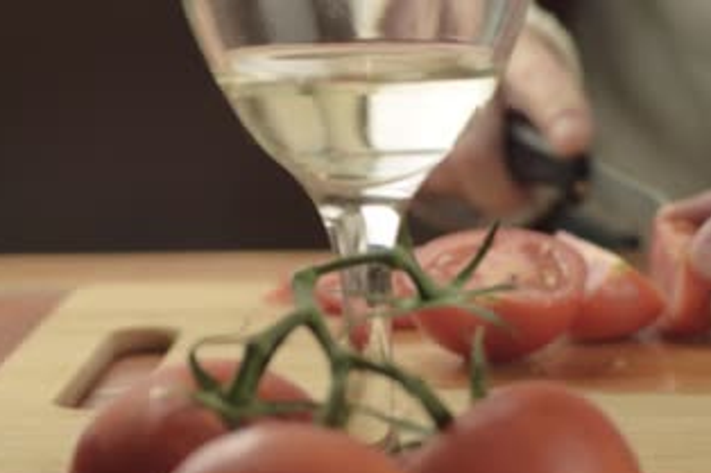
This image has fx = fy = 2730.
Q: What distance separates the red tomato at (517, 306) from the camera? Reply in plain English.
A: 106.9 centimeters.
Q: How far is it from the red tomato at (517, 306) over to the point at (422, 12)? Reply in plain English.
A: About 22.0 centimeters, straight-line.
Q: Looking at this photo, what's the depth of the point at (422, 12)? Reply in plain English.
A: About 87.3 centimeters.
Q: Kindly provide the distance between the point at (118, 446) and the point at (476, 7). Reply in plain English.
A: Close to 19.8 centimeters.
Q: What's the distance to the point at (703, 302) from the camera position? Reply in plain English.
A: I'd say 111.9 centimeters.
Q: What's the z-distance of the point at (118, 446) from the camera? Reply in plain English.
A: It's 78.1 centimeters away.
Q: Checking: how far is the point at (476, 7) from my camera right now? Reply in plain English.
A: It's about 88.4 centimeters away.
